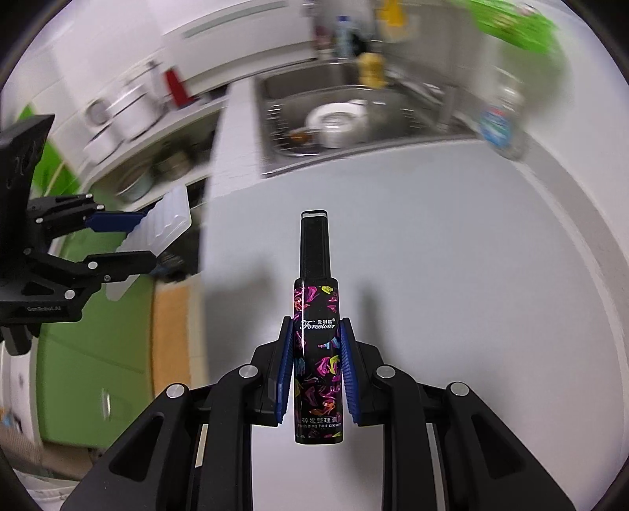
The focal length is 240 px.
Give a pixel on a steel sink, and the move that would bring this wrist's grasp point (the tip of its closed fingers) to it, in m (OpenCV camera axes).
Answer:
(392, 116), offset (0.133, -0.307, 0.227)

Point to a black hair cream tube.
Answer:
(317, 315)

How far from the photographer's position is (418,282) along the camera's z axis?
21.5cm

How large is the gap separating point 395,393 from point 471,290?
186 millimetres

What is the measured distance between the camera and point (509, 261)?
20.6cm

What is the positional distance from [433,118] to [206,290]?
49.7 cm

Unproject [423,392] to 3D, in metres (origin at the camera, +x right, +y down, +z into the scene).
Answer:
(0.037, 0.044, 0.070)

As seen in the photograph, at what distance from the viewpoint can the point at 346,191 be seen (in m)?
0.287

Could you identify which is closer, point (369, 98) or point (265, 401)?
point (265, 401)

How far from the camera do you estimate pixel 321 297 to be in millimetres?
115

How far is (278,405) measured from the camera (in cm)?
6.8

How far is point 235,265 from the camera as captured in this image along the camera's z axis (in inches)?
10.05

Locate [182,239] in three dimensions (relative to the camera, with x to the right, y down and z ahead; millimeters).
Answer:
(-702, -144, 1116)

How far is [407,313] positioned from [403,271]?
0.043 metres

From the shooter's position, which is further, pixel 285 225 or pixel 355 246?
pixel 285 225

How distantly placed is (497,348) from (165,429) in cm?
24.4

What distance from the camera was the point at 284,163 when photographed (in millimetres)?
330

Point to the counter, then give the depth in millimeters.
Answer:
[452, 256], 222 millimeters

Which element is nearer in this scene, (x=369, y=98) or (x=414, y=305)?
(x=414, y=305)

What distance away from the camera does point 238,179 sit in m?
0.336

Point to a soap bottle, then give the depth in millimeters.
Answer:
(499, 130), 264 millimeters
